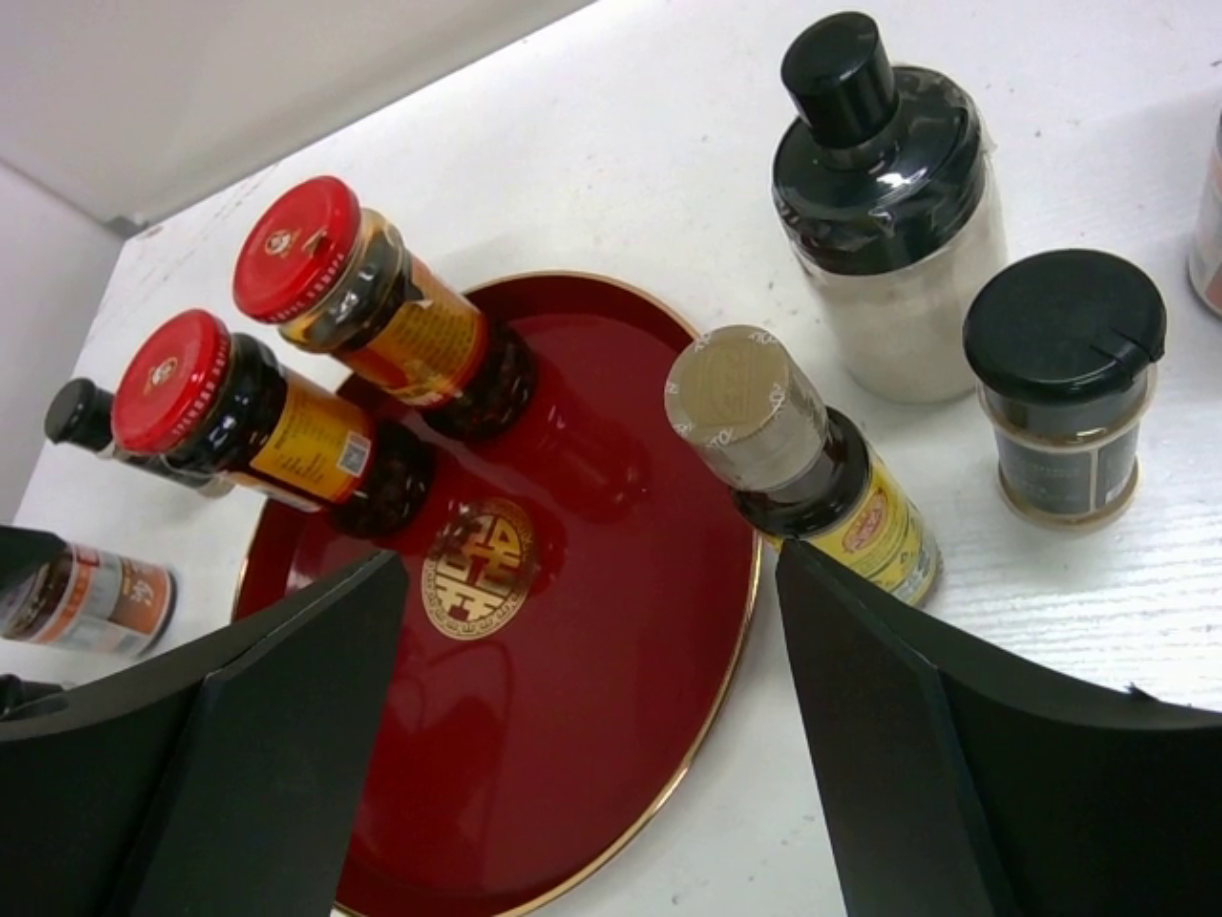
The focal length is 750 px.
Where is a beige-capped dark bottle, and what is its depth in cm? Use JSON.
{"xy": [808, 478], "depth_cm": 17.1}
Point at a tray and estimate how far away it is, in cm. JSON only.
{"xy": [545, 717], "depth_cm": 31.6}
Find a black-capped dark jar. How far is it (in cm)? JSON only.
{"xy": [1066, 329], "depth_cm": 17.1}
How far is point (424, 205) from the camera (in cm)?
51.2
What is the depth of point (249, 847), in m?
0.086
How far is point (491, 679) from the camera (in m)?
0.337
